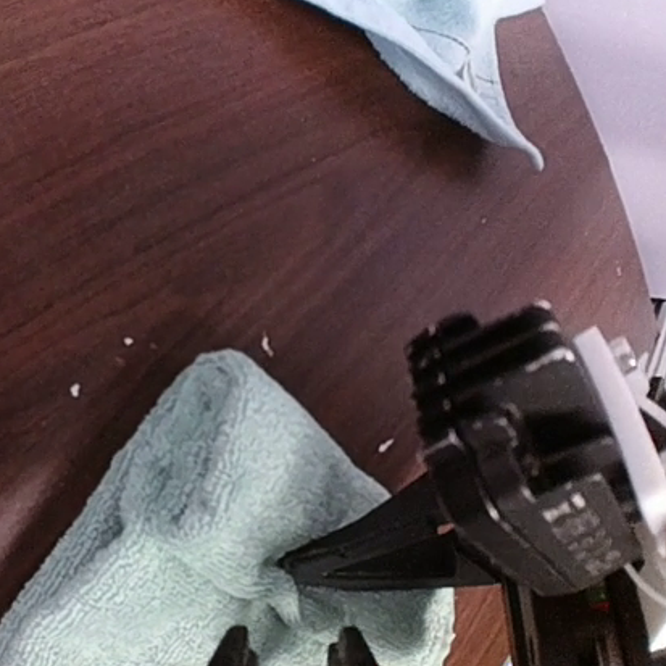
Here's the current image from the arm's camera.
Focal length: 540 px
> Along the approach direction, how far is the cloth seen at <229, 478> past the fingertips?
~51 mm
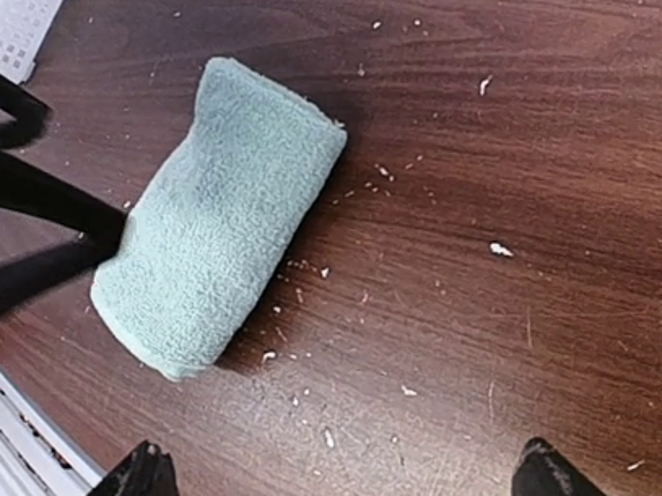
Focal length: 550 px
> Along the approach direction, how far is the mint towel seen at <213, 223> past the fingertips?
~134 mm
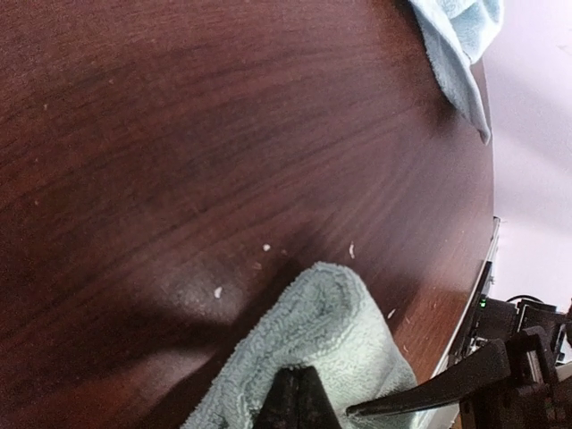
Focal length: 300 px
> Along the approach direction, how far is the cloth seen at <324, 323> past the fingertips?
~11 mm
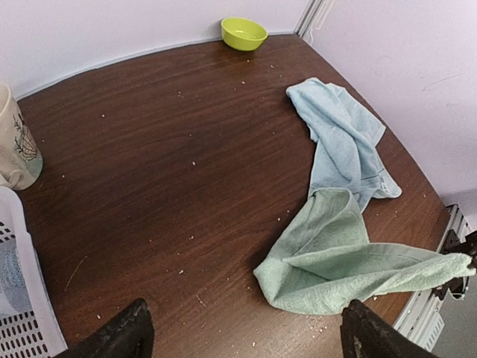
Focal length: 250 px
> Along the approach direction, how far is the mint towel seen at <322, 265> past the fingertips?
~170 mm
